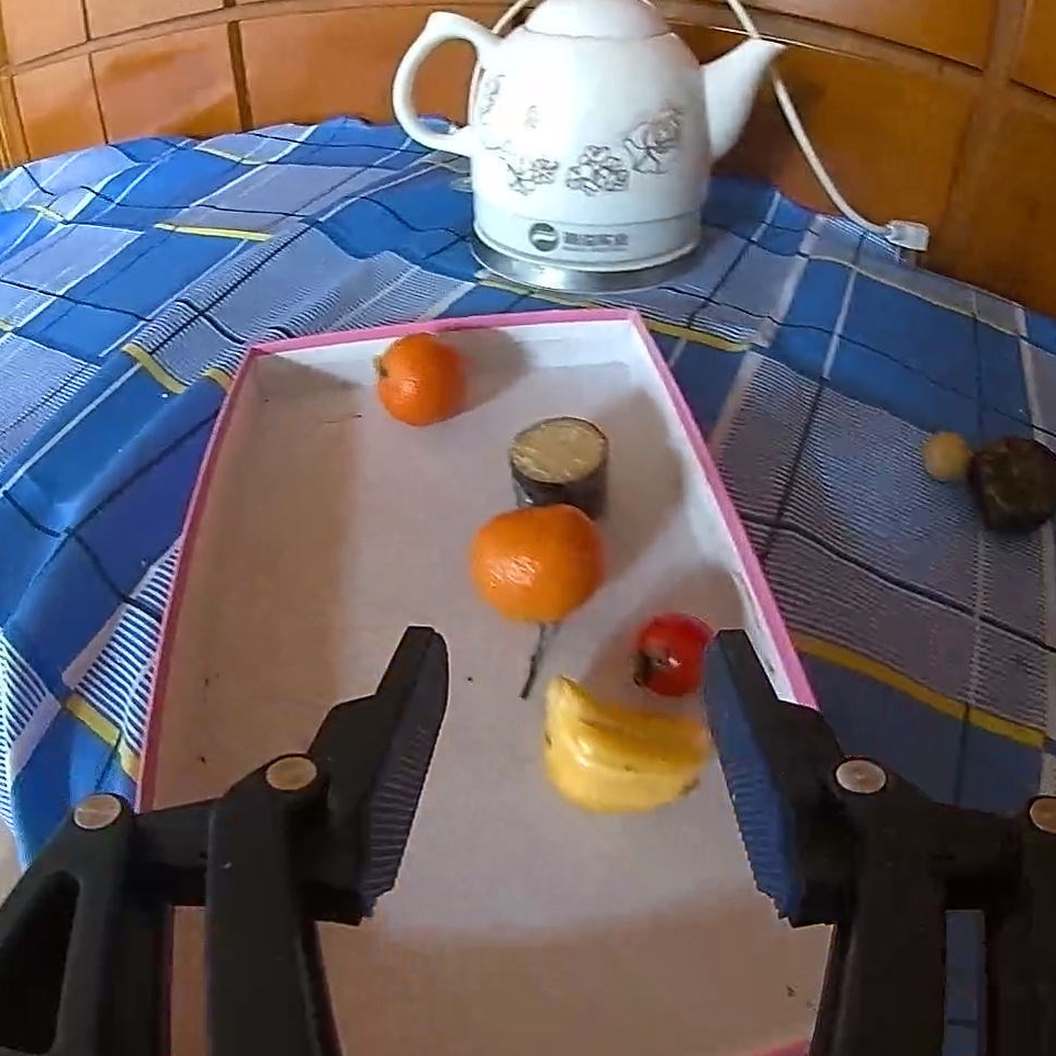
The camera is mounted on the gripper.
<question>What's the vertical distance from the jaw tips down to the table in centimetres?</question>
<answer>8.0 cm</answer>
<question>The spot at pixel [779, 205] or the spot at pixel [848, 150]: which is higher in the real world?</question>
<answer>the spot at pixel [848, 150]</answer>
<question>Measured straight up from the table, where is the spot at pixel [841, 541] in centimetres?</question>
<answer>0.0 cm</answer>
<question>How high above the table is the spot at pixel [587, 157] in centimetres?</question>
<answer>8.1 cm</answer>
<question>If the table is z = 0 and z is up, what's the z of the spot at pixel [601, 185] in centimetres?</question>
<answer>6.6 cm</answer>
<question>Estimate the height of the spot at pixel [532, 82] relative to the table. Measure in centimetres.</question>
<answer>11.7 cm</answer>
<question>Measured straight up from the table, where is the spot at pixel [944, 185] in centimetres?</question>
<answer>5.8 cm</answer>
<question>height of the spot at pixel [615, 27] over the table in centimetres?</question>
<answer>14.8 cm</answer>
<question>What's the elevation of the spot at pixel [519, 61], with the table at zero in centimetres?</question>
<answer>12.7 cm</answer>
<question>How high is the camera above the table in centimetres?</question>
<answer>19.6 cm</answer>
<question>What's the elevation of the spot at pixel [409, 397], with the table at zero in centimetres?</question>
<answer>2.5 cm</answer>
